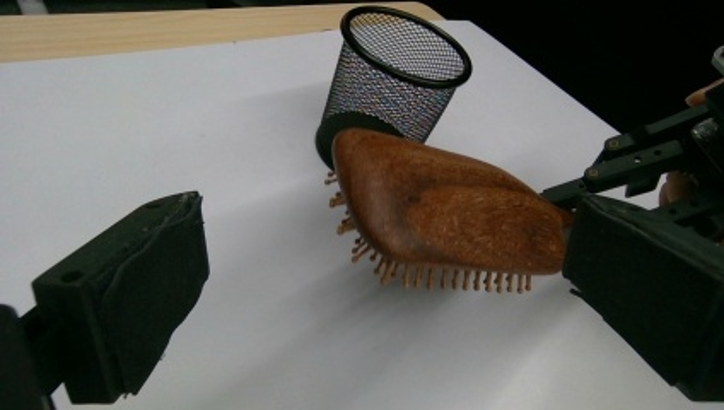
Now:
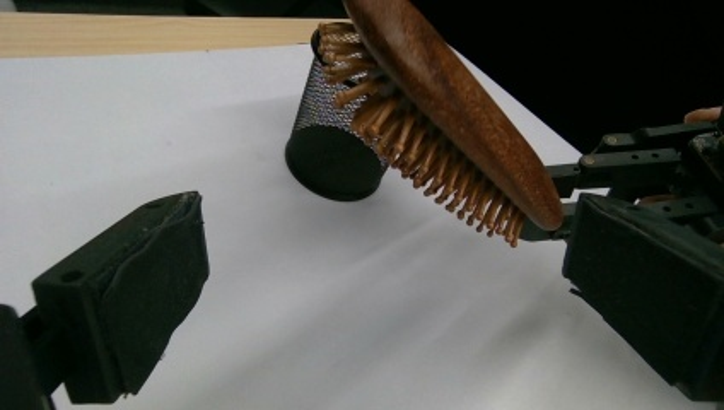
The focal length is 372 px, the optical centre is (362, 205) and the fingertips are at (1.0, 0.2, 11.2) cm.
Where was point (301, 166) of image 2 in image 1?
[331, 153]
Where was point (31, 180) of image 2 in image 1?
[80, 175]
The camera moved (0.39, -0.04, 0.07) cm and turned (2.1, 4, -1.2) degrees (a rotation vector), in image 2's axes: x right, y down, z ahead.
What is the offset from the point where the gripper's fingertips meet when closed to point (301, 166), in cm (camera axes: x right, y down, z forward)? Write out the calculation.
Match in image 1: (331, 153)
Lens distortion: small
Without the rotation = (331, 153) rotated by (-2.1, -4, 1.2) degrees = (306, 166)
Disparity in x = 306 − 301 = 5 px, too small to triangulate
Depth by eye ≈ 27.9 cm
Right of the camera = (x − centre x) × depth ÷ focal length = (301 − 362) × 27.9 ÷ 372 = -4.6 cm
Down from the camera = (y − centre y) × depth ÷ focal length = (166 − 205) × 27.9 ÷ 372 = -2.9 cm
Offset = (right, down, depth) − fingertips = (-4.6, -2.9, 27.9) − (1.0, 0.2, 11.2) = (-5.6, -3.1, 16.7) cm
Is that point where the fingertips would close? no
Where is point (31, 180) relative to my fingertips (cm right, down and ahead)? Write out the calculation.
Match in image 1: (80, 175)
Lens distortion: small
Without the rotation = (80, 175) rotated by (-2.1, -4, 1.2) degrees = (38, 181)
Disparity in x = 38 − 31 = 7 px, too small to triangulate
Depth by eye ≈ 21.1 cm
Right of the camera ≈ -19.0 cm
Down from the camera ≈ -1.4 cm
Offset = (right, down, depth) − fingertips = (-19.0, -1.4, 21.1) − (1.0, 0.2, 11.2) = (-20.0, -1.6, 9.9) cm
Is that point where the fingertips would close? no
